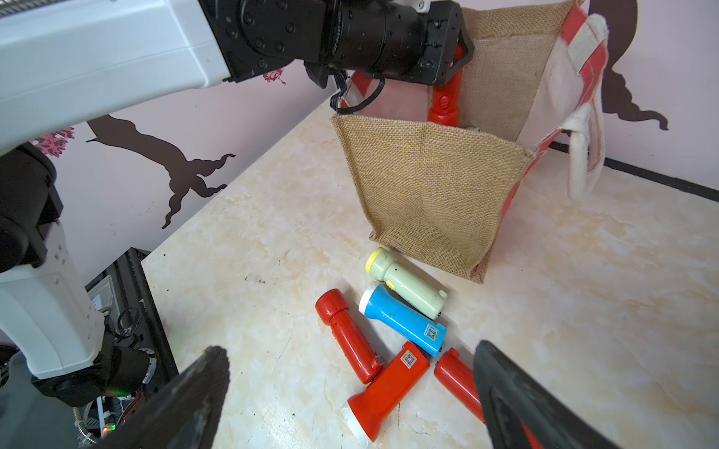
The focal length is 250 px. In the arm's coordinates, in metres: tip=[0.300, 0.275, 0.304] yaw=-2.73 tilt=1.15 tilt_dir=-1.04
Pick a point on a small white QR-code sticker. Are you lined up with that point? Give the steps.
Small white QR-code sticker: pixel (408, 359)
Where the gripper would land if lowered vertically: (409, 409)
Gap right in the picture ≈ 0.007 m
Gap up in the picture ≈ 0.047 m
Picture right, in the arm's axes = (cos(yaw), sin(yaw)) = (cos(-2.73), sin(-2.73)) = (-0.916, -0.400)
Picture up, in the arm's axes = (-sin(yaw), cos(yaw)) = (0.400, -0.916)
Move = gap right * picture right + gap up * picture up = 0.007 * (-0.916, -0.400) + 0.047 * (0.400, -0.916) = (0.012, -0.046) m
New position = tip + move = (0.300, 0.275) + (0.012, -0.046) = (0.312, 0.229) m
Distance to move = sqrt(0.012^2 + (-0.046)^2) = 0.048 m
Lined up (within 0.02 m)? 0.048 >= 0.02, so no
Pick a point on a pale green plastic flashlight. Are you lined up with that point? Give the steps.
Pale green plastic flashlight: pixel (428, 300)
Where the gripper would land if lowered vertically: (409, 409)
Gap right in the picture ≈ 0.043 m
Gap up in the picture ≈ 0.112 m
Picture right, in the arm's axes = (cos(yaw), sin(yaw)) = (cos(-2.73), sin(-2.73)) = (-0.916, -0.400)
Picture up, in the arm's axes = (-sin(yaw), cos(yaw)) = (0.400, -0.916)
Move = gap right * picture right + gap up * picture up = 0.043 * (-0.916, -0.400) + 0.112 * (0.400, -0.916) = (0.005, -0.120) m
New position = tip + move = (0.300, 0.275) + (0.005, -0.120) = (0.305, 0.155) m
Distance to move = sqrt(0.005^2 + (-0.120)^2) = 0.120 m
Lined up (within 0.02 m)? 0.120 >= 0.02, so no
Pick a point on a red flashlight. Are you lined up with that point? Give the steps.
Red flashlight: pixel (333, 309)
Where the gripper would land if lowered vertically: (409, 409)
Gap right in the picture ≈ -0.090 m
Gap up in the picture ≈ 0.108 m
Picture right, in the arm's axes = (cos(yaw), sin(yaw)) = (cos(-2.73), sin(-2.73)) = (-0.916, -0.400)
Picture up, in the arm's axes = (-sin(yaw), cos(yaw)) = (0.400, -0.916)
Move = gap right * picture right + gap up * picture up = -0.090 * (-0.916, -0.400) + 0.108 * (0.400, -0.916) = (0.126, -0.063) m
New position = tip + move = (0.300, 0.275) + (0.126, -0.063) = (0.426, 0.212) m
Distance to move = sqrt(0.126^2 + (-0.063)^2) = 0.141 m
Lined up (within 0.02 m)? 0.141 >= 0.02, so no
